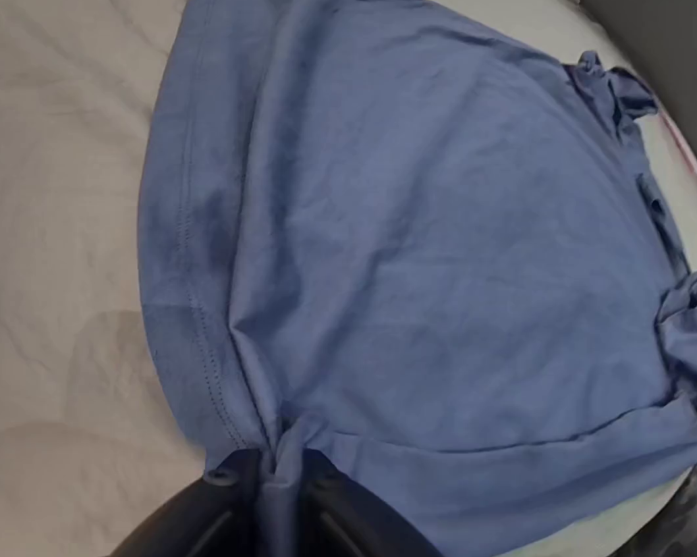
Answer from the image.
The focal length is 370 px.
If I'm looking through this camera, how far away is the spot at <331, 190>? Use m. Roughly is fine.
~0.17 m
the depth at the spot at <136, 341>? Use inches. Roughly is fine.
~5 in
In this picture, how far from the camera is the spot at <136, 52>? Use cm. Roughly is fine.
~17 cm
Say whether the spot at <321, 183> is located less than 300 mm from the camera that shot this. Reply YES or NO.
YES
